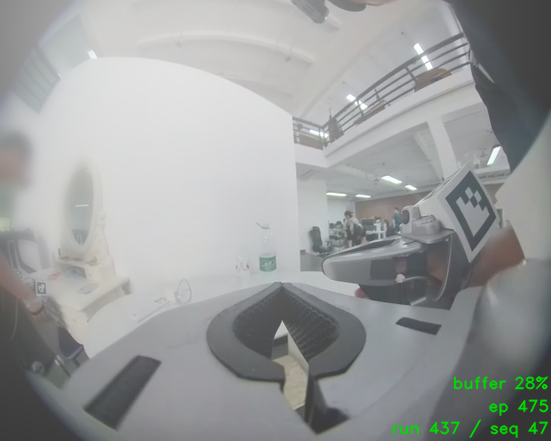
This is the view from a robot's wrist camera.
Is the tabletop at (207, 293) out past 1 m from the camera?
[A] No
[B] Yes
[A]
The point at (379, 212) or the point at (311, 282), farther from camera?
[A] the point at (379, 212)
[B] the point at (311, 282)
[A]
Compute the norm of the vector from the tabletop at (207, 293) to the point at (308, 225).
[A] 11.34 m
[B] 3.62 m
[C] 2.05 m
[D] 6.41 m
[B]
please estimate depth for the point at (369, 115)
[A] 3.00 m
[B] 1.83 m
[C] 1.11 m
[B]
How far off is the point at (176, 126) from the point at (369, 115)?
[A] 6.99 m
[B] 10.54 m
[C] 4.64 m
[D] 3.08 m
[D]
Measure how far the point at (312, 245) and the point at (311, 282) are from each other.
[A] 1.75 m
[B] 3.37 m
[B]
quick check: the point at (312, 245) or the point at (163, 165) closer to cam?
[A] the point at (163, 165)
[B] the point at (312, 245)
[A]
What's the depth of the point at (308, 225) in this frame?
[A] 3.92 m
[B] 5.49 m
[A]
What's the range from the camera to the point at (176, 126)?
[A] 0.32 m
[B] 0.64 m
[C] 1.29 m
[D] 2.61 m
[B]
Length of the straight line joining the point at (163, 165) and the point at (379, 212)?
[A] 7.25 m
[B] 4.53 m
[A]
